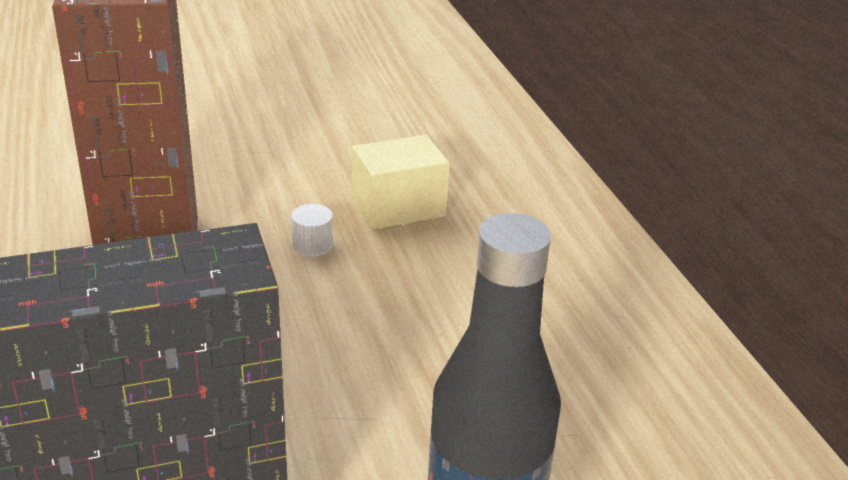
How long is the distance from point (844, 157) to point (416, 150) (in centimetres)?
178.9

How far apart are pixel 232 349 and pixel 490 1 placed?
8.805ft

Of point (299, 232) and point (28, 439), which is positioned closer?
point (28, 439)

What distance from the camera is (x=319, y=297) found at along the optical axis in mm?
766

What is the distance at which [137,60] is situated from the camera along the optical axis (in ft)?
2.255

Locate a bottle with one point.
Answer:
[499,366]

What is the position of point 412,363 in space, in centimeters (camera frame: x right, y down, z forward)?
(-0.8, 8.5, 71.0)

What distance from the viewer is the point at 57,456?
48.0 cm

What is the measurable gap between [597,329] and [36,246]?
43.3cm

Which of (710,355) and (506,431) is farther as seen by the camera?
(710,355)

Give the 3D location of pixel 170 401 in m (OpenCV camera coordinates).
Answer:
(-0.118, 0.075, 0.482)

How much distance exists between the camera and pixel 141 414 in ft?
1.579

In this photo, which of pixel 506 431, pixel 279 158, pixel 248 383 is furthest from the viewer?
pixel 279 158

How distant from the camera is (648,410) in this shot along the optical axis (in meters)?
0.682

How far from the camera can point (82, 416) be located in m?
0.471

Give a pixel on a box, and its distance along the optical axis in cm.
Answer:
[128,115], 70.9 cm

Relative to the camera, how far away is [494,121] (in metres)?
1.005

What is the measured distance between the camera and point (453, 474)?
483 mm

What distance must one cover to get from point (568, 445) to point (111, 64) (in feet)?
1.270
